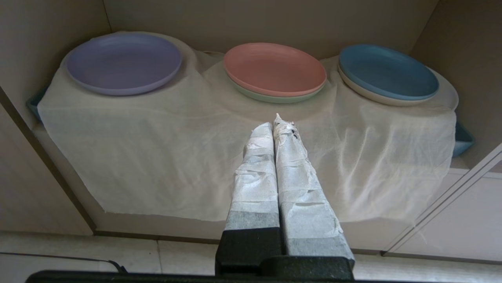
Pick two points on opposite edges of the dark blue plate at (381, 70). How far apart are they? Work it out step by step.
Real size ~ 18.8 cm
Edges: (339, 56), (437, 89)
Apparent size = sqrt((437 - 339)**2 + (89 - 56)**2) = 103 px
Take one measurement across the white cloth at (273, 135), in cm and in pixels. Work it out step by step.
Real size ~ 70.9 cm
Edges: (39, 114), (451, 151)
Apparent size = sqrt((451 - 39)**2 + (151 - 114)**2) = 414 px
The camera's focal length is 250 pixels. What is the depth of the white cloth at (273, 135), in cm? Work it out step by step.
Depth = focal length * real size / apparent size = 250 * 70.9 / 414 = 42.8 cm
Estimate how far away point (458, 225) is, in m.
0.615
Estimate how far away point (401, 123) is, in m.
0.439
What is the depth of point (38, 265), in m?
0.437
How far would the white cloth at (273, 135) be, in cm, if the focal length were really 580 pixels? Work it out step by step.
Depth = focal length * real size / apparent size = 580 * 70.9 / 414 = 99.3 cm
